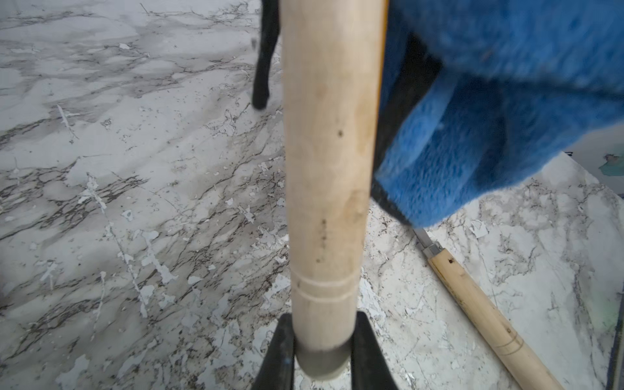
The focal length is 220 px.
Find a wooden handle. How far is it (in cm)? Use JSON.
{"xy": [518, 358], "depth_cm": 17.0}
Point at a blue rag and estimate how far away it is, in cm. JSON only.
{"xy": [564, 84], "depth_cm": 5.7}
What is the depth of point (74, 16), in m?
0.26
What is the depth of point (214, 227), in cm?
18.3
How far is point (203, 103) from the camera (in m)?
0.24
